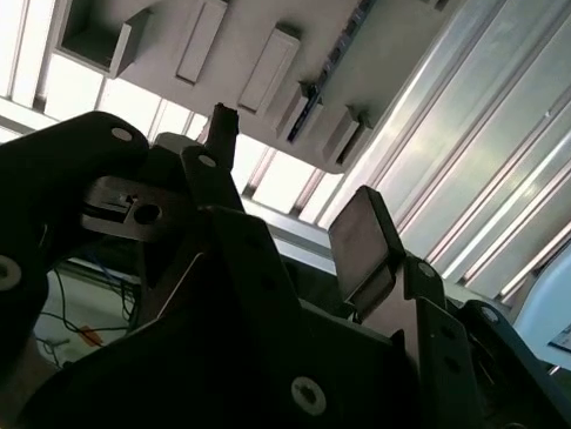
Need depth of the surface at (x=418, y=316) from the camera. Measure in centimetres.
10.0 cm.
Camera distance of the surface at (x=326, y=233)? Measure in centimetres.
37.2 cm.
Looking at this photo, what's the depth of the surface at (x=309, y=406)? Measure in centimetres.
6.5 cm.
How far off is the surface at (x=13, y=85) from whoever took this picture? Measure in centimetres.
30.2 cm.
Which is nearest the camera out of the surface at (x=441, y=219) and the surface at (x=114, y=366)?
The surface at (x=114, y=366).
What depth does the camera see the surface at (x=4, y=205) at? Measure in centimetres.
7.3 cm.
